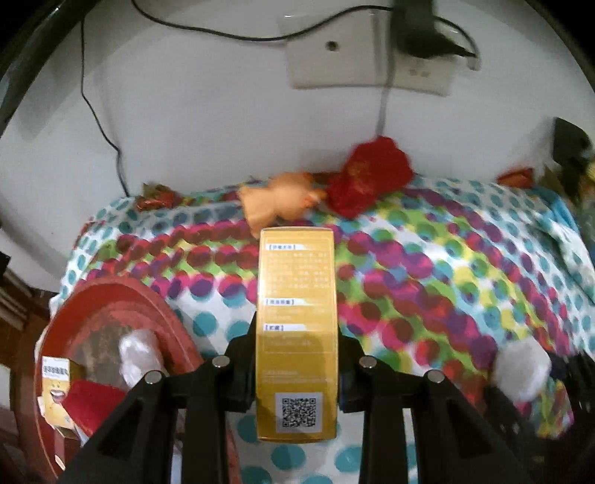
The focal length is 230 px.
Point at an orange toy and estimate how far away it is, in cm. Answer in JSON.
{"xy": [290, 194], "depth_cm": 20.1}
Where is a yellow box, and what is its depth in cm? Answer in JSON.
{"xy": [296, 316], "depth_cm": 7.8}
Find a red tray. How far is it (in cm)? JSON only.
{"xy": [104, 308], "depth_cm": 20.1}
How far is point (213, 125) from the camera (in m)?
0.213
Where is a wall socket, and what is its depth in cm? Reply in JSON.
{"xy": [346, 63], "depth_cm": 14.8}
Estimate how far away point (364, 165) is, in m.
0.190
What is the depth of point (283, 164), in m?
0.258
